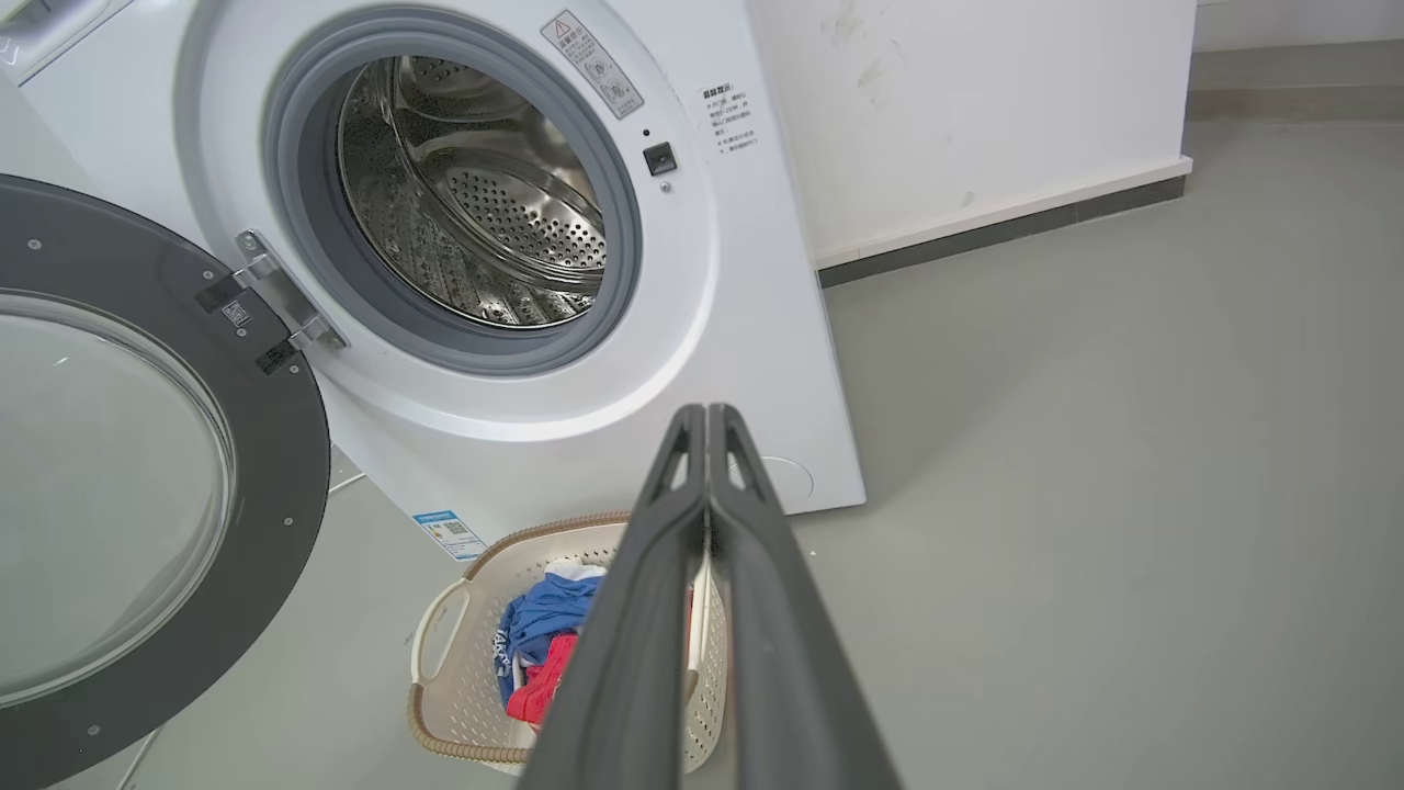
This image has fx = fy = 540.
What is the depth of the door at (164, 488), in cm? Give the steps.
Real span ≈ 42.4 cm
Edges: (164, 229), (164, 720)
Span in the image = 720 − 229 = 491 px
Distance = focal length × real span / span in the image = 540 × 42.4 / 491 = 46.6 cm
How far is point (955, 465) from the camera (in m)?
0.694
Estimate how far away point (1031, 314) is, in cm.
85.8
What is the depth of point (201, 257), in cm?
47.7
